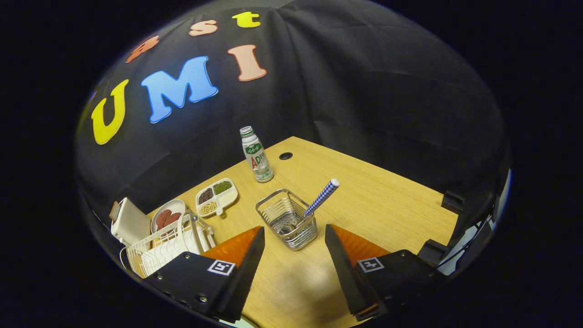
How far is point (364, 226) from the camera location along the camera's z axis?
25.1cm

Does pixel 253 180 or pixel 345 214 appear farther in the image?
pixel 253 180

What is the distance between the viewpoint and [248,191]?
439 millimetres

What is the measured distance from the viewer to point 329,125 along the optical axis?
0.848 m

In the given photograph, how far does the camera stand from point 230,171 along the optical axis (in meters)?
0.573

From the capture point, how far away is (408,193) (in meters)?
0.286

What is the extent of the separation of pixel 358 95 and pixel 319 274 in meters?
0.819

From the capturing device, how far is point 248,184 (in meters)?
0.472

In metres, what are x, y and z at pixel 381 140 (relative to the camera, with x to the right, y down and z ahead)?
(0.450, -0.178, 0.672)

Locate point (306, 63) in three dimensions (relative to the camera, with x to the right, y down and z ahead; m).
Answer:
(0.066, -0.737, 0.678)

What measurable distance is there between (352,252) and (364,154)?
0.810 m

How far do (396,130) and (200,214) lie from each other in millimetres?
883

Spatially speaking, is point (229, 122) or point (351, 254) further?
point (229, 122)

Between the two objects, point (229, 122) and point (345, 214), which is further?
point (229, 122)

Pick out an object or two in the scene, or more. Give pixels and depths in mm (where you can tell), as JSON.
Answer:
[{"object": "wire metal basket", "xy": [285, 220]}, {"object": "white dish rack", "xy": [170, 245]}, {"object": "blue-and-white checked handle", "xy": [322, 197]}, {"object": "wooden table", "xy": [387, 205], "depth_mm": 279}, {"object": "white box", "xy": [130, 223]}, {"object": "upright bottle", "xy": [257, 155], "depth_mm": 395}]

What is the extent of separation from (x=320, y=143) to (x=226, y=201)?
0.739 m

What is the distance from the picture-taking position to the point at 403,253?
63 millimetres

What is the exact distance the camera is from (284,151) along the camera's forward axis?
2.117 ft
